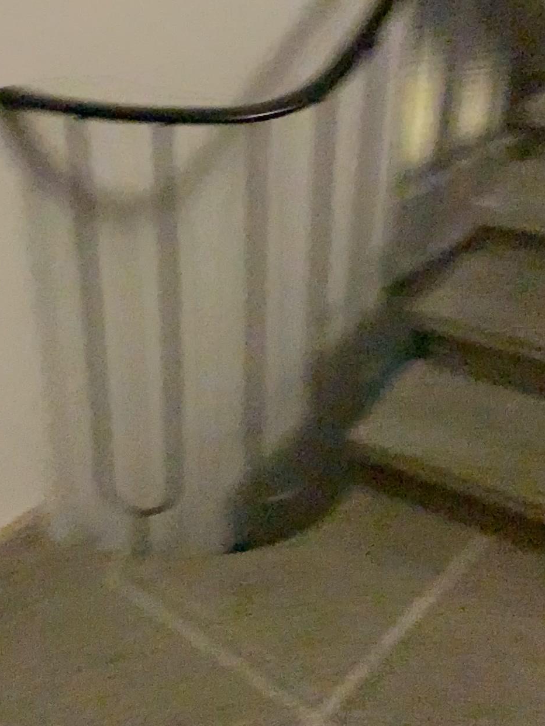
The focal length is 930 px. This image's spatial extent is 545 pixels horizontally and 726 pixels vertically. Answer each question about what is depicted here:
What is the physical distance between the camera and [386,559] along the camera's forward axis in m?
1.91

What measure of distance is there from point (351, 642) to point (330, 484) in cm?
130

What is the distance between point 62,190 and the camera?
1.69m

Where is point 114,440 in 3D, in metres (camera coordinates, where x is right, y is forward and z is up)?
(-0.35, 2.07, -0.17)

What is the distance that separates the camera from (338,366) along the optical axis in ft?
9.23

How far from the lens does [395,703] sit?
161 cm

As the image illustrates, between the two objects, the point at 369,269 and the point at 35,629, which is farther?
the point at 369,269

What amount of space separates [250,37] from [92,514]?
111cm

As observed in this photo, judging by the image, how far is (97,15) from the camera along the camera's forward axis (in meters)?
1.60

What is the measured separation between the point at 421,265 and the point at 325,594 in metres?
1.07

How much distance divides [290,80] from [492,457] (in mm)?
953

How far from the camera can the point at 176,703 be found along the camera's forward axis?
159 cm

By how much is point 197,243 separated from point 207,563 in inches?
27.1

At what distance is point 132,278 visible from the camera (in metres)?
1.93

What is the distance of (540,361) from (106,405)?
96 cm

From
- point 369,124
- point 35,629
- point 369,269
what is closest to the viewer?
point 35,629

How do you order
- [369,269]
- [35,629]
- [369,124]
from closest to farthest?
[35,629]
[369,124]
[369,269]

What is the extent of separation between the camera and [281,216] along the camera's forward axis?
2288mm

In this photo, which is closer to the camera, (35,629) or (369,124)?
(35,629)

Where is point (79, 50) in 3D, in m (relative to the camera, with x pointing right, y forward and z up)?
(-0.34, 1.60, 0.55)

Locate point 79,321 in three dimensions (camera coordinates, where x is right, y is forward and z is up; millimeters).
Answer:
(-384, 1844, 81)

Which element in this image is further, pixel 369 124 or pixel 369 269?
pixel 369 269

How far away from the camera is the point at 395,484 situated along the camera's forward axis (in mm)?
2070
